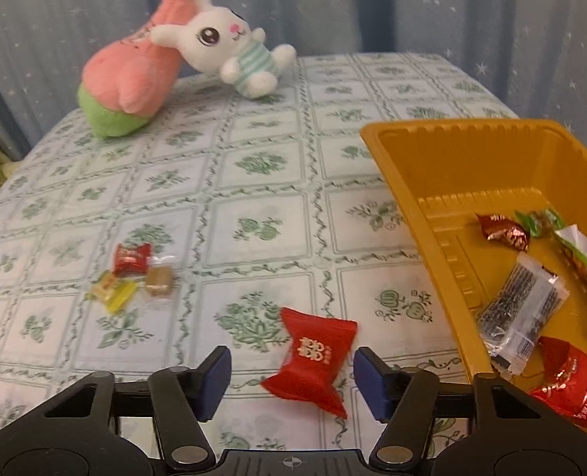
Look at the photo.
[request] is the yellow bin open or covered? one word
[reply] Open
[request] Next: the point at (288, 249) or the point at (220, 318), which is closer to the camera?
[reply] the point at (220, 318)
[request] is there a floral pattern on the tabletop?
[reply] Yes, it has a printed floral pattern.
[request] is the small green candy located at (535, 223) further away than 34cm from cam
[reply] no
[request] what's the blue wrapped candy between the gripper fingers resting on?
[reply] It's red, and it's on the table.
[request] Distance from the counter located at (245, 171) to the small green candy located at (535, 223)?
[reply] 26.9cm
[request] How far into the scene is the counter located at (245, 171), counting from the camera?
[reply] 34.1cm
